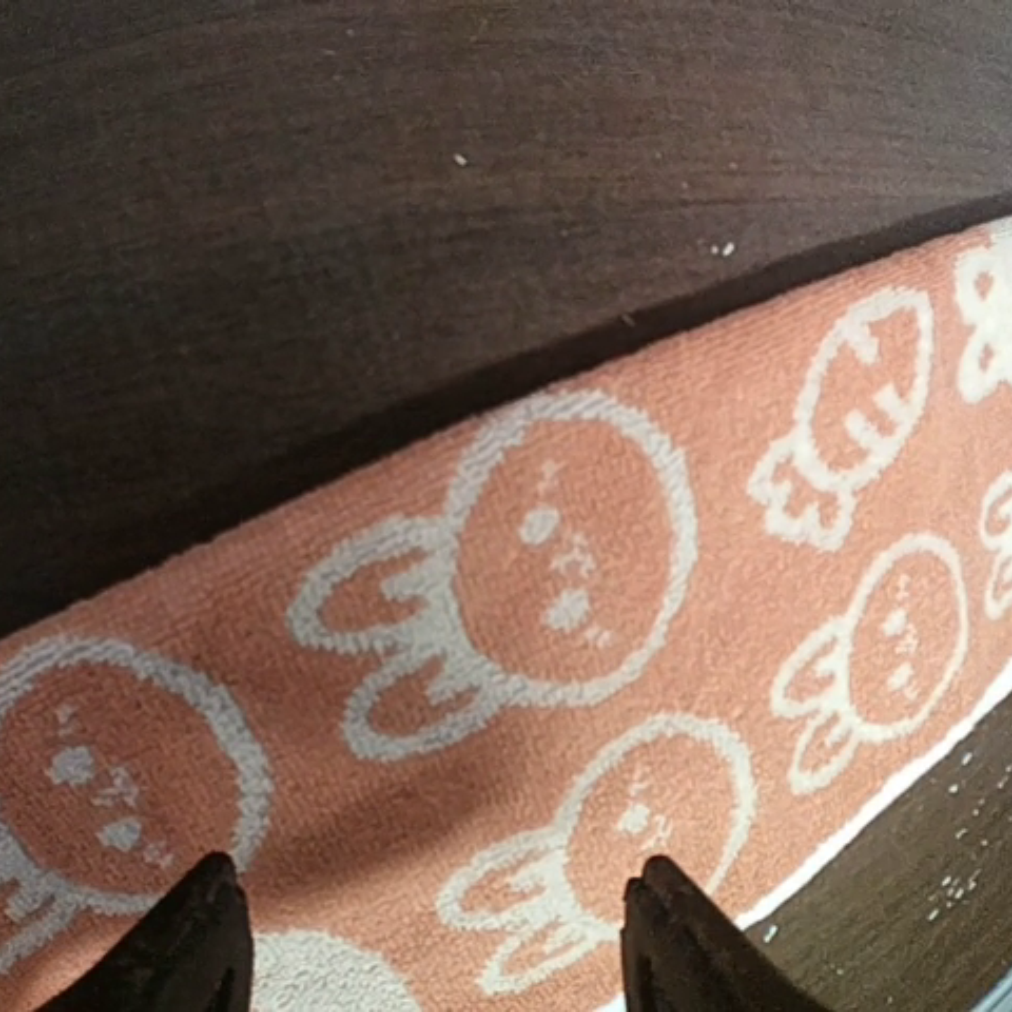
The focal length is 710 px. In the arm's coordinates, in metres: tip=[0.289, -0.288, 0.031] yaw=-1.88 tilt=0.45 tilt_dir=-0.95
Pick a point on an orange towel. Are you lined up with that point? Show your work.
Orange towel: at (679, 606)
Going straight down, the gripper lands at: (409, 846)
Error right in the image ≈ 0.049 m
Error up in the image ≈ 0.038 m
Image right, in the arm's axes = (cos(yaw), sin(yaw)) = (cos(-1.88), sin(-1.88)) = (-0.304, -0.953)
Image up, in the arm's axes = (-sin(yaw), cos(yaw)) = (0.953, -0.304)
Move = error right · image right + error up · image up = 0.049 · (-0.304, -0.953) + 0.038 · (0.953, -0.304) = (0.021, -0.058) m
Goal = tip + move = (0.289, -0.288) + (0.021, -0.058) = (0.310, -0.346) m
Length of the move = √(0.021² + (-0.058)²) = 0.062 m
Lined up (within 0.02 m)? 0.062 ≥ 0.02, so no
